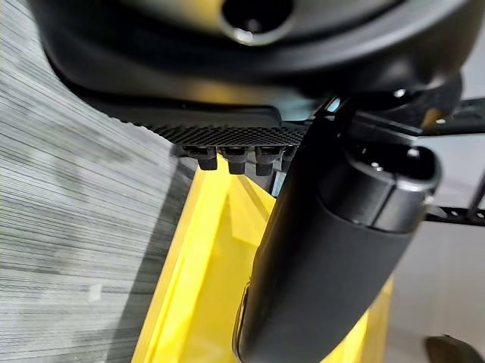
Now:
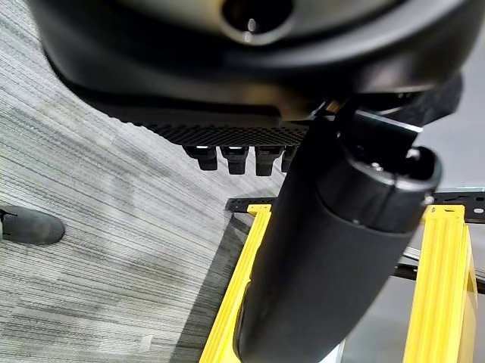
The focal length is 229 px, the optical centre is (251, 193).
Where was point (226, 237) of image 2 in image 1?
[175, 184]
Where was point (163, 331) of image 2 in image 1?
[113, 280]
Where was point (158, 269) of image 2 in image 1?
[97, 217]
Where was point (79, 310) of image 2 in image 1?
[7, 264]
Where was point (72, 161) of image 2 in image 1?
out of view
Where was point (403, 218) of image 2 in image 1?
on the gripper
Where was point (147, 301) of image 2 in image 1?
[90, 251]
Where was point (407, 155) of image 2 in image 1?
on the gripper
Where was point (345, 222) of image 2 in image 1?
on the gripper
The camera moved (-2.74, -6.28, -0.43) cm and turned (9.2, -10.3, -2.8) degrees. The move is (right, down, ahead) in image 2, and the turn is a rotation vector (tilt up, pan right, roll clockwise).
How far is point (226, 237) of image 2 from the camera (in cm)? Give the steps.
Match in image 1: (175, 184)
Lens distortion: small
With the camera's turn undone = (175, 184) rotated by (-9.2, 10.3, 2.8) degrees = (218, 218)
Shift in y = 218 − 237 = -19 px
Pixels from centre = 218 − 193 = 25 px
Depth = (focal length × move down − pixels from centre × move ahead) ÷ shift = (229 × (-6.28) − 25 × (-0.43)) ÷ (-19) = (-1438.12 − (-10.75)) ÷ (-19) = -1427.37 ÷ (-19) = 75.1 cm
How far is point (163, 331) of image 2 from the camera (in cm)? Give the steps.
Match in image 1: (113, 280)
Lens distortion: small
With the camera's turn undone = (113, 280) rotated by (-9.2, 10.3, 2.8) degrees = (152, 309)
Shift in y = 309 − 331 = -22 px
Pixels from centre = 309 − 193 = 116 px
Depth = (focal length × move down − pixels from centre × move ahead) ÷ shift = (229 × (-6.28) − 116 × (-0.43)) ÷ (-22) = (-1438.12 − (-49.88)) ÷ (-22) = -1388.24 ÷ (-22) = 63.1 cm
